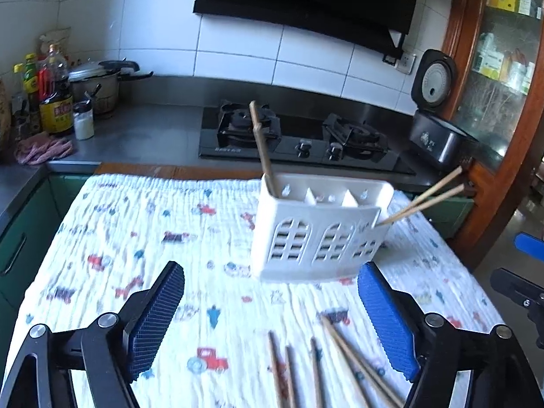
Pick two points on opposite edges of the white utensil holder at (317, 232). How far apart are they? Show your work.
Physical span ≈ 15.5 cm
Edge pixels: (318, 281), (325, 176)
Span in pixels = sqrt((325 - 318)^2 + (281 - 176)^2) = 105 px
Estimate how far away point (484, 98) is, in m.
0.928
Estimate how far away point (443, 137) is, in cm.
90.6
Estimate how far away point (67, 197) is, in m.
0.600
